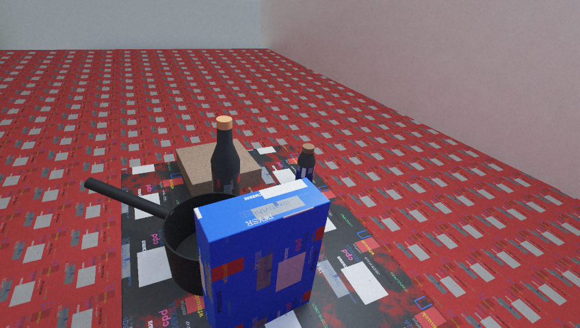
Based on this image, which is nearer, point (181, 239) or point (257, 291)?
point (257, 291)

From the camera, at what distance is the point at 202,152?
2.619 feet

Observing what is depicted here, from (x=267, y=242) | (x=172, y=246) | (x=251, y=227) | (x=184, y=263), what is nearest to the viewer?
(x=251, y=227)

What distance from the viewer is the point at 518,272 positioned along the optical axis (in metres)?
1.421

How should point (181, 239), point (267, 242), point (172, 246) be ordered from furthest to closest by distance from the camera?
point (181, 239) > point (172, 246) > point (267, 242)

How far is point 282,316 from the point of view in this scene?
0.493 metres

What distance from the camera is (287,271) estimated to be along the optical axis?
430 millimetres

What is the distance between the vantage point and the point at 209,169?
2.421ft

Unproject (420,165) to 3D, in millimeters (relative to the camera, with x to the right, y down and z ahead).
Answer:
(956, 13, 2179)

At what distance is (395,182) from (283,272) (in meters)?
1.699

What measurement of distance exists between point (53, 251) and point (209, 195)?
1143 millimetres

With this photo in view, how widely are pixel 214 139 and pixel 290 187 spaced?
1.909m

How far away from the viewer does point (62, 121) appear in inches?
88.39

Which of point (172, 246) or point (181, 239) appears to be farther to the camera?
point (181, 239)

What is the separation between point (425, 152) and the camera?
92.78 inches

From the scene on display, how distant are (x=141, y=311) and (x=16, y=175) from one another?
178.5cm

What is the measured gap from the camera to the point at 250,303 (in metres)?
0.424

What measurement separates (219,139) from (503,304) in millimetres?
1412

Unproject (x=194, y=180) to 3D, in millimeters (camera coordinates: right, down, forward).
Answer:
(-224, 38, 696)

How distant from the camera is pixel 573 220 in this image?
179.9 cm

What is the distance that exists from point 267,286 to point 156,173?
50.8 centimetres

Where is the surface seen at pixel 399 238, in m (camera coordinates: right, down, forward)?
(0.564, 0.387, 1.535)

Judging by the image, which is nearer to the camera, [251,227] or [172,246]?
[251,227]
